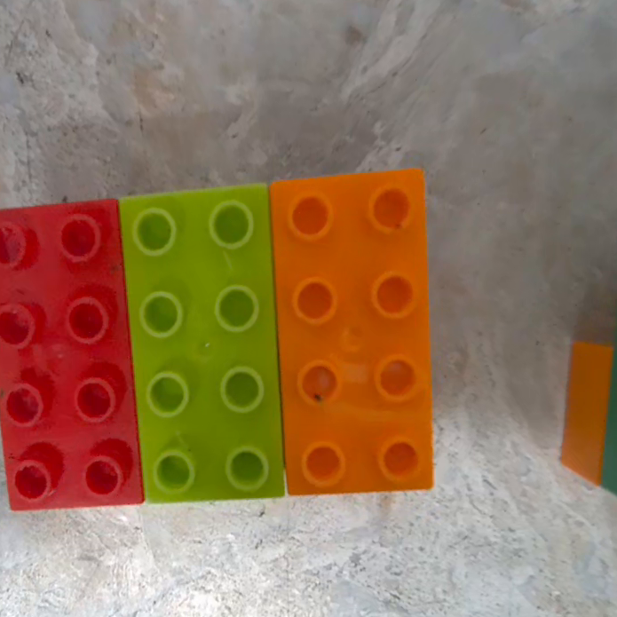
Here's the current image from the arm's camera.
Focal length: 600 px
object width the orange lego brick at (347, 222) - 3.1 centimeters
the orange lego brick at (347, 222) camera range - 12.4 centimeters
